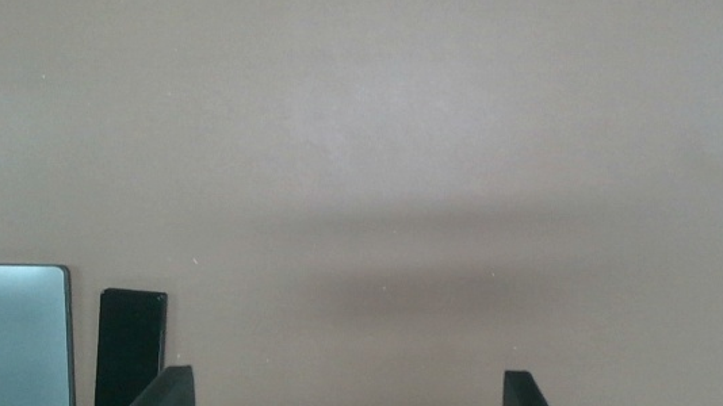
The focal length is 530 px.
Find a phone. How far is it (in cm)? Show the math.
Location: (130, 356)
Edges: (98, 355), (164, 359)
Apparent size = √((164 − 98)² + (359 − 355)²) = 66 px
True size ≈ 7.6 cm
Depth = focal length × true size ÷ apparent size = 530 × 7.6 ÷ 66 = 61.0 cm
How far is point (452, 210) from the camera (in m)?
0.57
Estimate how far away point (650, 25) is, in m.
0.55
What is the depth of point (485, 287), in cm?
57.6
